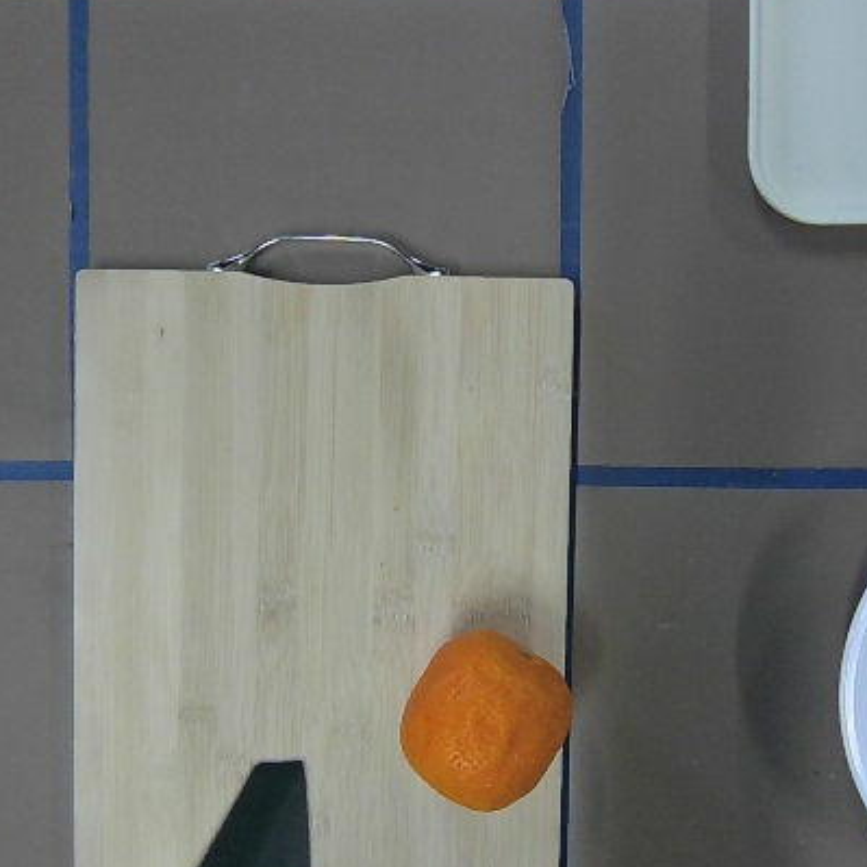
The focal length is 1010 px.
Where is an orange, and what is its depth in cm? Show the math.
Position in the image: (487, 720)
Edge pixels: (432, 789), (535, 652)
Size in the image = sqrt((535 - 432)^2 + (789 - 652)^2) = 171 px
Physical size ≈ 7.4 cm
Distance = focal length * physical size / size in the image = 1010 * 7.4 / 171 = 43.7 cm
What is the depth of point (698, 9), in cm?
47.7
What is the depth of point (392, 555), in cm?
49.0
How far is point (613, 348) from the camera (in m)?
0.488
